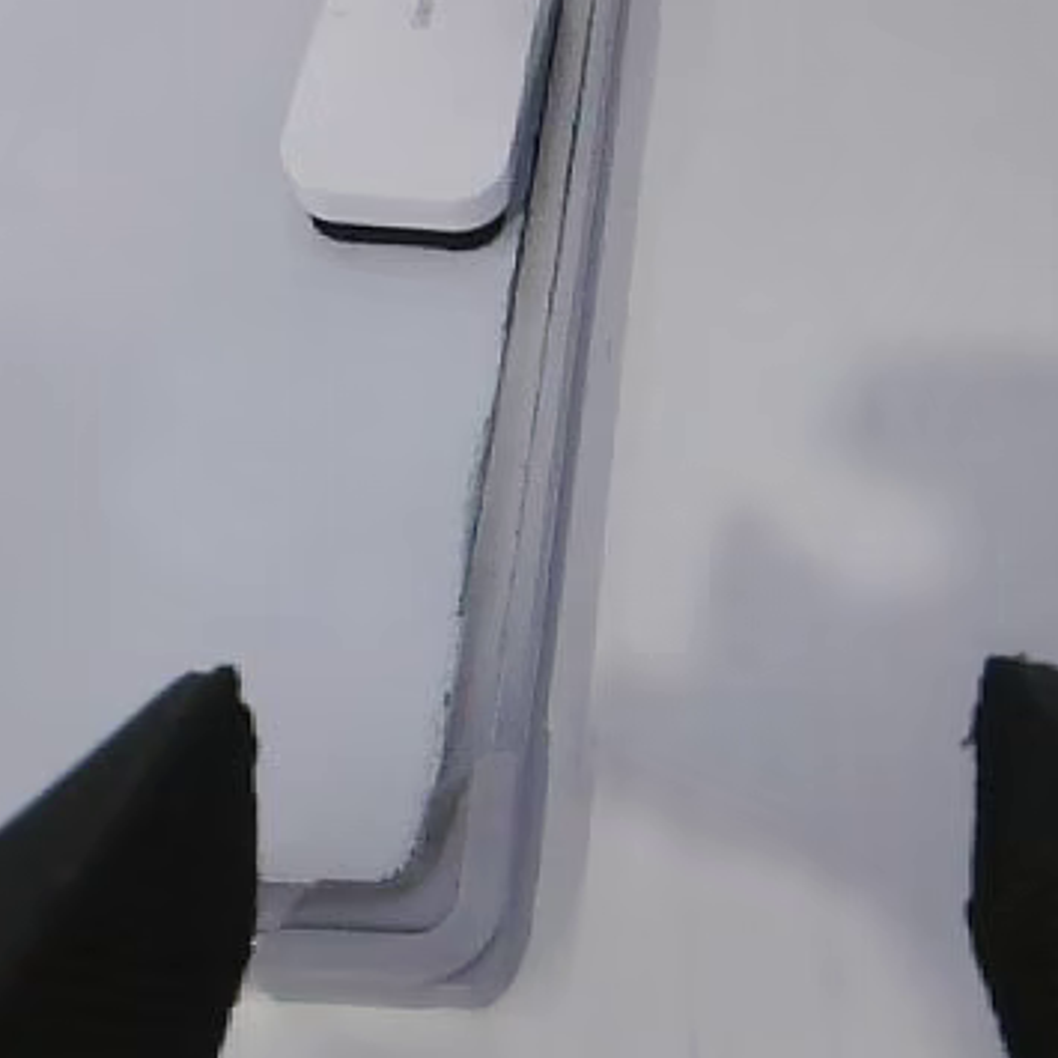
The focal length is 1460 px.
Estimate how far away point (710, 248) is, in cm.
41.0
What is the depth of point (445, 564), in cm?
34.4
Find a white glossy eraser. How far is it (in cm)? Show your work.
Pixel: (418, 87)
Opposite edges: (310, 40), (539, 82)
Span in pixels = √((539 − 310)² + (82 − 40)²) = 233 px
Actual span ≈ 6.5 cm
Distance from the camera = focal length × actual span ÷ span in pixels = 1460 × 6.5 ÷ 233 = 40.7 cm
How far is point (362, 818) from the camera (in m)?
0.308
